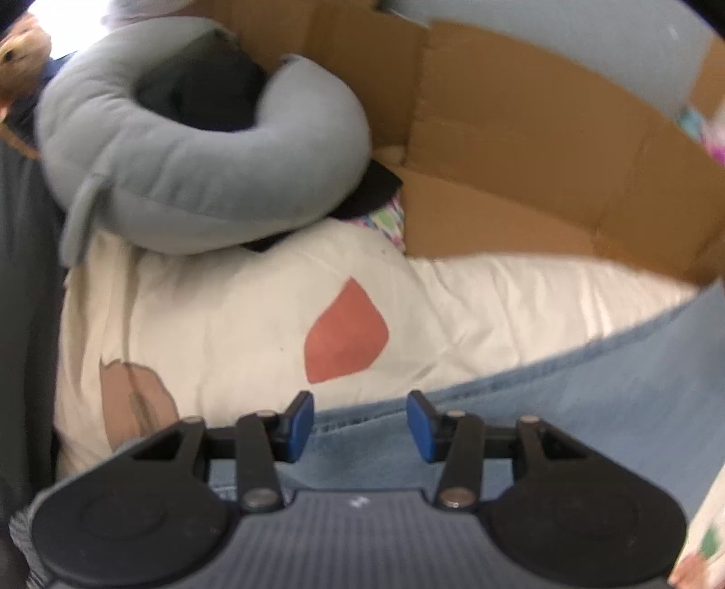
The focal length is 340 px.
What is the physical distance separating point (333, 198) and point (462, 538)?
243 mm

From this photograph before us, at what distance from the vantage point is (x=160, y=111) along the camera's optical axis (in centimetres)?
18.4

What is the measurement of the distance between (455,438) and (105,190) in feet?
0.723

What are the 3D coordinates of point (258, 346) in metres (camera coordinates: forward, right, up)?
(0.236, -0.076, -0.024)

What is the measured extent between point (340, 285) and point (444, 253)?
0.142 m

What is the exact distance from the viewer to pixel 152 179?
159 mm

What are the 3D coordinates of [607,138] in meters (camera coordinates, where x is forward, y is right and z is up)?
(0.312, 0.330, 0.236)

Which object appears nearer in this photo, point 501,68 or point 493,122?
point 501,68

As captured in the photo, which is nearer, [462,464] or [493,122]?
[462,464]

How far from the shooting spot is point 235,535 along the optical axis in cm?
4.6

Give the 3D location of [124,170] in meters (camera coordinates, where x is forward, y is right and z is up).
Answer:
(0.149, -0.142, 0.086)

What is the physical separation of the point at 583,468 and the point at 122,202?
0.244 m

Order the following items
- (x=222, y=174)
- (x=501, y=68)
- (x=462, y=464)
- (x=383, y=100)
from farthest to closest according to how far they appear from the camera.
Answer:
(x=383, y=100) > (x=501, y=68) > (x=222, y=174) > (x=462, y=464)

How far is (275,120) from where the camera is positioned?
0.215 metres

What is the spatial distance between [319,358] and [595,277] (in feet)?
1.029

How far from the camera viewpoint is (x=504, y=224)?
375mm

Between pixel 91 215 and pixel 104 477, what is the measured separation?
6.95 inches

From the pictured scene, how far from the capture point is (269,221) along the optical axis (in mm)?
218

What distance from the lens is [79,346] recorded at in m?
0.190

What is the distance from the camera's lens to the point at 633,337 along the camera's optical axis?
0.912 feet

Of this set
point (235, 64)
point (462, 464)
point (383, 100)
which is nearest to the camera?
point (462, 464)

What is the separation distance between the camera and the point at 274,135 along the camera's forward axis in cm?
20.7

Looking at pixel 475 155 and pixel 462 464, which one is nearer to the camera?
pixel 462 464
